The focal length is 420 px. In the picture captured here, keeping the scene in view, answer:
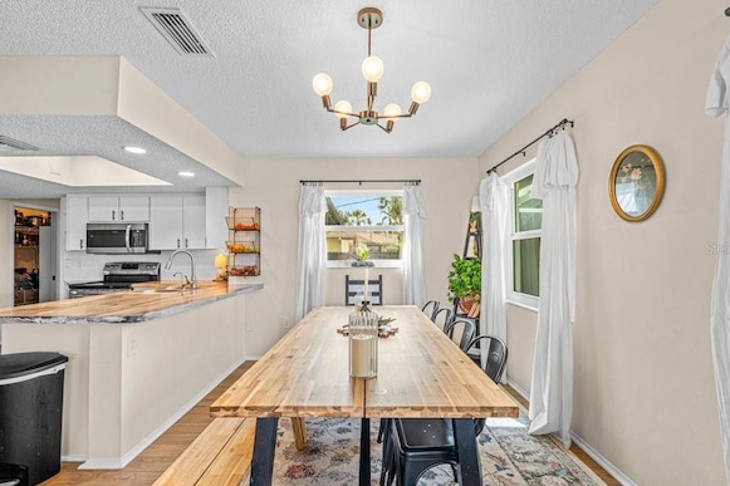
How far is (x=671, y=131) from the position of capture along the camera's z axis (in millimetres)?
2024

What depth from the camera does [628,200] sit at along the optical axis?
233 cm

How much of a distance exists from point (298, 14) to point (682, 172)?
2.03 m

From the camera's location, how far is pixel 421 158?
526cm

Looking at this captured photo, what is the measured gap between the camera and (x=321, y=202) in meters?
5.14

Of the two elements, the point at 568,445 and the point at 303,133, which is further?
the point at 303,133

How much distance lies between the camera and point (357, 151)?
494 centimetres

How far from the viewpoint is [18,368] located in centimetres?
240

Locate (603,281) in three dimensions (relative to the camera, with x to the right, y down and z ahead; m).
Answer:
(1.49, 0.24, 2.58)

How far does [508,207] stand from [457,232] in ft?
3.02

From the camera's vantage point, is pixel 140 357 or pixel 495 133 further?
pixel 495 133

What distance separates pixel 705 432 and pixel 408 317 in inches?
79.0

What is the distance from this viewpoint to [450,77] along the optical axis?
292cm

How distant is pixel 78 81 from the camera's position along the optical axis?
259cm

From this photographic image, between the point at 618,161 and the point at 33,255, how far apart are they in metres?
7.76

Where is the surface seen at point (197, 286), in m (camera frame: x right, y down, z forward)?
(-2.05, 0.54, 5.09)

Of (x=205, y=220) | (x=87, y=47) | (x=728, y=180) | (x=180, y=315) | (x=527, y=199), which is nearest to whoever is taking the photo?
(x=728, y=180)

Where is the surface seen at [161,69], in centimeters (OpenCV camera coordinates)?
(-134, -114, 276)

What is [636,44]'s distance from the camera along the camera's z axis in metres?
2.27

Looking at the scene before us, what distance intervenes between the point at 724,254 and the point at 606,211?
1.07 meters

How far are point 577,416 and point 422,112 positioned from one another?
264cm

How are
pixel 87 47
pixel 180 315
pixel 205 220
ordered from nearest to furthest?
pixel 87 47 < pixel 180 315 < pixel 205 220

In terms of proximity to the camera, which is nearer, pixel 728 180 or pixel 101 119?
pixel 728 180
